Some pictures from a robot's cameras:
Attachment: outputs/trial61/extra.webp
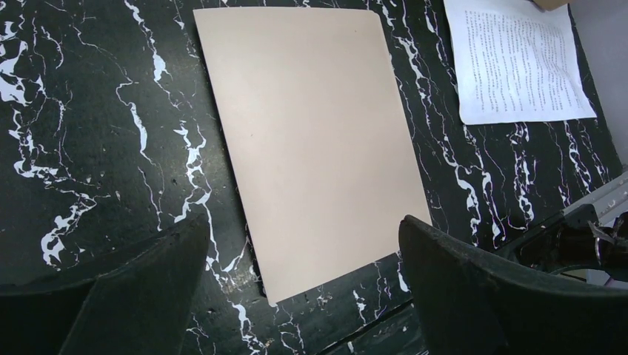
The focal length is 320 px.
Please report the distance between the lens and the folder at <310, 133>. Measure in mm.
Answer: 373 mm.
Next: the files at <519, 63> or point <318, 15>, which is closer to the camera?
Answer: Point <318, 15>.
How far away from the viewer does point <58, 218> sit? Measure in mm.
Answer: 281 mm.
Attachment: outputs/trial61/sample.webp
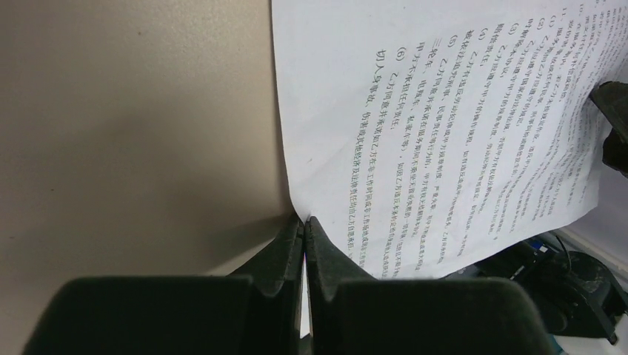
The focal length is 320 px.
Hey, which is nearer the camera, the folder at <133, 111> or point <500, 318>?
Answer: Point <500, 318>.
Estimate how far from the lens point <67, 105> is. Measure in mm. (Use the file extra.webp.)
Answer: 291 mm.
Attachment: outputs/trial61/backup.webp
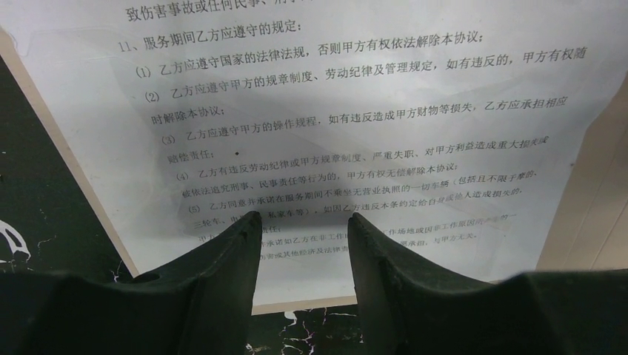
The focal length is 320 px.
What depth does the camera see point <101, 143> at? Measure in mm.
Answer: 124 mm.
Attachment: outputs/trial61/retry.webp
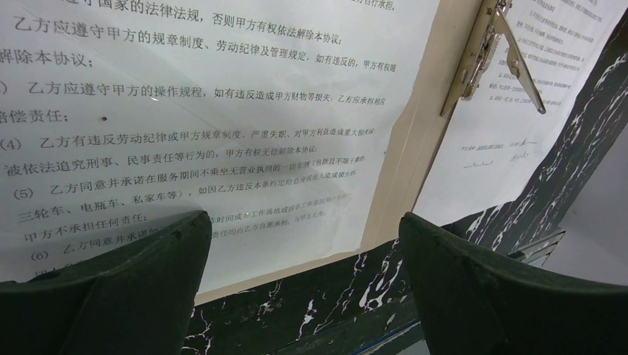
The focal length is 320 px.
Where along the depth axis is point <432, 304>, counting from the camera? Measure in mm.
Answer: 111 mm.
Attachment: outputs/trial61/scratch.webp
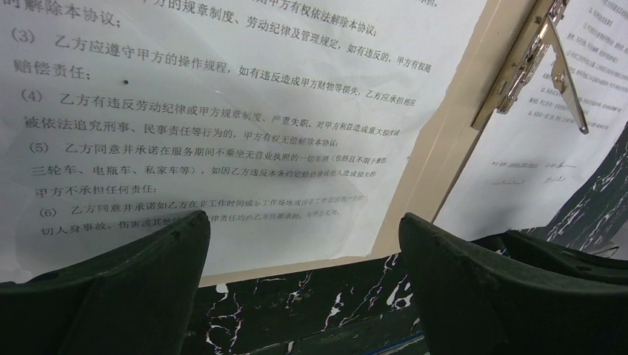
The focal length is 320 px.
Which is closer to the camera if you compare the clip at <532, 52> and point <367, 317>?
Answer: The clip at <532, 52>.
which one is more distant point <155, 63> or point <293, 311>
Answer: Point <293, 311>.
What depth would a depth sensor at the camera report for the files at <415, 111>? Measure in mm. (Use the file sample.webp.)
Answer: 137 mm.
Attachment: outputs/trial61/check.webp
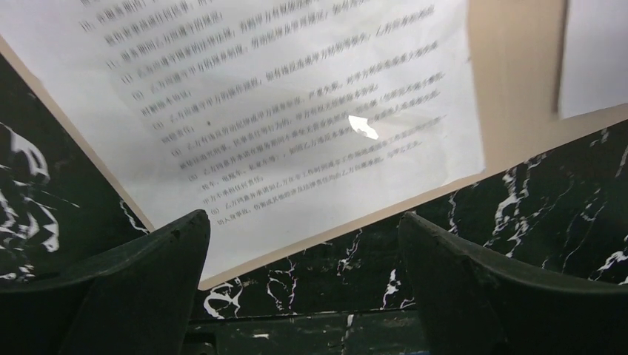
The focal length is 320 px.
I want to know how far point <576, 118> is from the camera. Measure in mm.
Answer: 204 mm.
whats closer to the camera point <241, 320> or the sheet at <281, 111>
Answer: The sheet at <281, 111>.
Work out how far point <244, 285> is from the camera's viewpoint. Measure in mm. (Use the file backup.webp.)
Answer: 107 mm.
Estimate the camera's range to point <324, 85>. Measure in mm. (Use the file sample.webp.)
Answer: 106 mm.
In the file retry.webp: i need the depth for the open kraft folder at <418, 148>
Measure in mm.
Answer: 216 mm.
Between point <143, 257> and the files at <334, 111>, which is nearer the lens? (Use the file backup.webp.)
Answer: The files at <334, 111>.
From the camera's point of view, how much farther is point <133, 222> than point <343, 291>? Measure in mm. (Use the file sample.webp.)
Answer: 61 mm.
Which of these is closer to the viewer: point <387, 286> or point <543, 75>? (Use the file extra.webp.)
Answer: Point <387, 286>.
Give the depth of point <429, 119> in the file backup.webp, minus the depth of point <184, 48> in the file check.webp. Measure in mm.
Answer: -29 mm.
